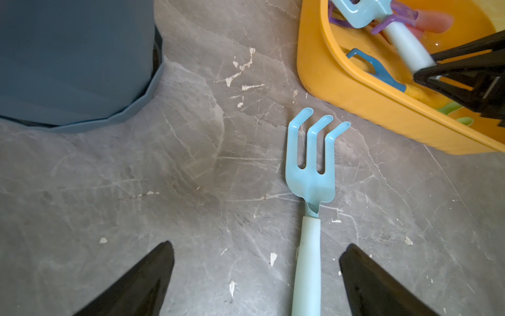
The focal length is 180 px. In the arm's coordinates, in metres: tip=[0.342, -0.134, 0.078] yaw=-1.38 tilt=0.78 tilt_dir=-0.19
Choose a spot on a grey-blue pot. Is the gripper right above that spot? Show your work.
Grey-blue pot: pixel (77, 62)
Where the gripper would land: (227, 232)
Gap right in the image: about -0.084 m
Gap up in the image: about 0.078 m
Image right, in the arm's axes = (cos(yaw), sin(yaw)) = (cos(-1.38), sin(-1.38)) = (0.190, -0.982)
Image up, in the arm's axes = (-sin(yaw), cos(yaw)) = (0.982, 0.190)
Move = gap right * image right + gap up * image up = -0.084 * (0.190, -0.982) + 0.078 * (0.982, 0.190) = (0.061, 0.097) m
Target = tip + move = (0.342, -0.134) + (0.061, 0.097) = (0.403, -0.037) m
Distance to move = sqrt(0.061^2 + 0.097^2) = 0.115 m
Lined up (within 0.02 m)? 0.115 >= 0.02, so no
